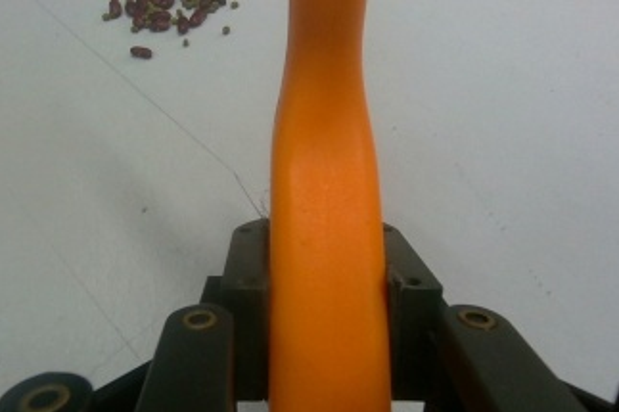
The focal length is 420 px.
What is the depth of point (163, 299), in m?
0.187
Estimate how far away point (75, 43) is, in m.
0.274
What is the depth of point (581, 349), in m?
0.172
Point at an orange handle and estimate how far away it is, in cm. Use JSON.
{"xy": [330, 388], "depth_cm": 7.3}
